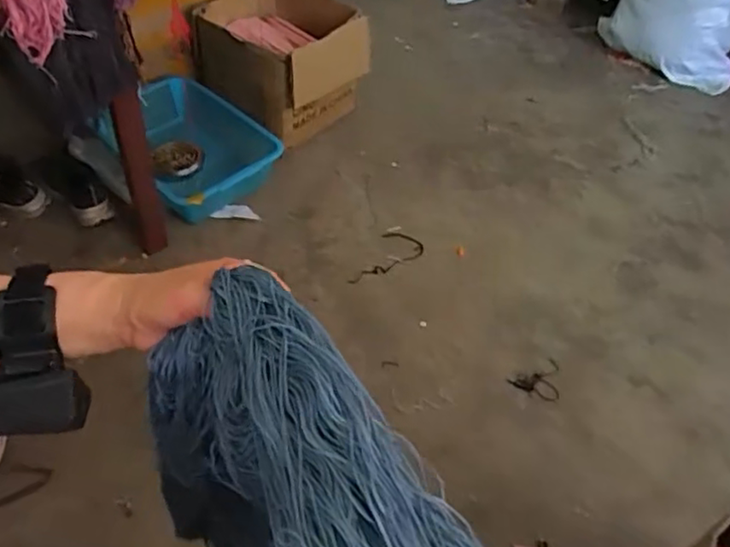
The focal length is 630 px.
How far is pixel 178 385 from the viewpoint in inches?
15.59

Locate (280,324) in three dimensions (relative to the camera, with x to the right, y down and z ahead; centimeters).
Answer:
(-4.5, 2.6, 33.0)

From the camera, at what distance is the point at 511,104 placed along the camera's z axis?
5.961ft

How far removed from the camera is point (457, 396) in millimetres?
1204

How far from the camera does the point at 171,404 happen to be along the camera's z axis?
0.407m

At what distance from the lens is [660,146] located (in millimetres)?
1712

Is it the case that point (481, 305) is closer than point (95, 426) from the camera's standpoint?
No

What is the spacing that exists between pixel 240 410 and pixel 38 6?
2.426 ft

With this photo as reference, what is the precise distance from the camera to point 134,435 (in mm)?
1053

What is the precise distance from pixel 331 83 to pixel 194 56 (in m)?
0.378

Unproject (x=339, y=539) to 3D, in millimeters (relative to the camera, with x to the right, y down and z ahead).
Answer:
(-11, 102, 255)

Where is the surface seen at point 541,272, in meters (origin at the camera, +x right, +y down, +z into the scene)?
(0.367, -0.006, 1.378)

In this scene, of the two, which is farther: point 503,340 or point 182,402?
point 503,340

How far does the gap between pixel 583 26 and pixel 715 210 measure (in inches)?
34.66

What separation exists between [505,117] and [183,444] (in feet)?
5.081

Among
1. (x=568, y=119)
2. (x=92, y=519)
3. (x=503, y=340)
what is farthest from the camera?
(x=568, y=119)

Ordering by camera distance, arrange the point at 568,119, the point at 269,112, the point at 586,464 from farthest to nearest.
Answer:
the point at 568,119 → the point at 269,112 → the point at 586,464

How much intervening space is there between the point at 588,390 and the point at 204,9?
1.245m

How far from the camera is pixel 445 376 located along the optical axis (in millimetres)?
1225

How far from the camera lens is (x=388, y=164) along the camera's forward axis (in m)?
1.602

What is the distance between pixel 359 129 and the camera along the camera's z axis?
1.716 m

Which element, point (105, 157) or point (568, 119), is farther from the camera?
point (568, 119)

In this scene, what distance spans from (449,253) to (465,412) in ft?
1.220
